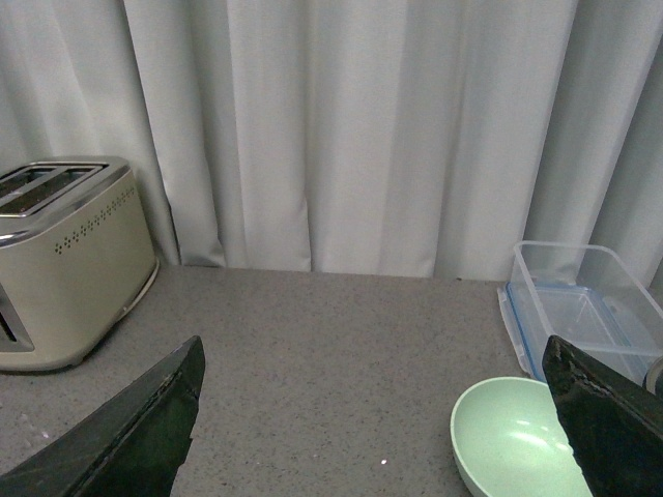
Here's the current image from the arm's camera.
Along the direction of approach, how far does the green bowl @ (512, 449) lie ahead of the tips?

164 mm

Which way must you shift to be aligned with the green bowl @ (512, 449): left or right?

right

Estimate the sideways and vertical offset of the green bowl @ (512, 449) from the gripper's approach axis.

right 160 mm, then down 281 mm

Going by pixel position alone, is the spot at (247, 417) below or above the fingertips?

below

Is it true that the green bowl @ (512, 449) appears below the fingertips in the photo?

yes

